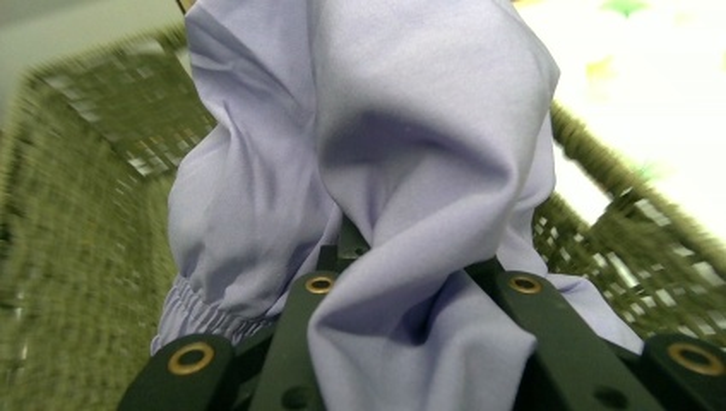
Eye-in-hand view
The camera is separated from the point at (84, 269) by 0.21 m.
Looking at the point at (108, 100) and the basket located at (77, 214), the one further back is the point at (108, 100).
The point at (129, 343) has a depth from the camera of 0.22 m.
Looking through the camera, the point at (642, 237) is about 0.15 m away.
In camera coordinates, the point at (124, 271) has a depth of 0.24 m.
